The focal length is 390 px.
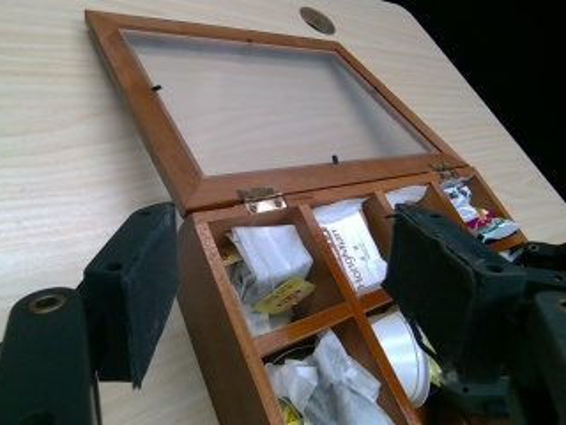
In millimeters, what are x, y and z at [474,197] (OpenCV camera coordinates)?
(155, -12, 325)

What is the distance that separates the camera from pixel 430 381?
0.706 ft

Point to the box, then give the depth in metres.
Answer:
(220, 293), 0.162 metres

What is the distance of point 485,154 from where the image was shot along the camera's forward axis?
482 millimetres

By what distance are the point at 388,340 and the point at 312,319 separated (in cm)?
5.1

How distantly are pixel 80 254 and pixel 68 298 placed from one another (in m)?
0.141

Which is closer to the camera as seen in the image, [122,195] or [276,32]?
[122,195]

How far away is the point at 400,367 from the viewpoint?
19.6 cm

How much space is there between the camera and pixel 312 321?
0.175 meters

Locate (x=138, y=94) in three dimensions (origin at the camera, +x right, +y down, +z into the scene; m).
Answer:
(-0.086, -0.070, 0.222)

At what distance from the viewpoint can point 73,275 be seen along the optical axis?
0.182 meters

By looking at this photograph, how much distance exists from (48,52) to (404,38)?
0.480 m

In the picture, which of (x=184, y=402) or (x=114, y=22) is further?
(x=114, y=22)

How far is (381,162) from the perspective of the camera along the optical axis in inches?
10.94

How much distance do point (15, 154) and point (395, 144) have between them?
0.311 metres

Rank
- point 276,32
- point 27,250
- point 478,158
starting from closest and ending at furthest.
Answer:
1. point 27,250
2. point 276,32
3. point 478,158

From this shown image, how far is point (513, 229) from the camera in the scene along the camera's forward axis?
11.90 inches

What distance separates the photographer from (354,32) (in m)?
0.493
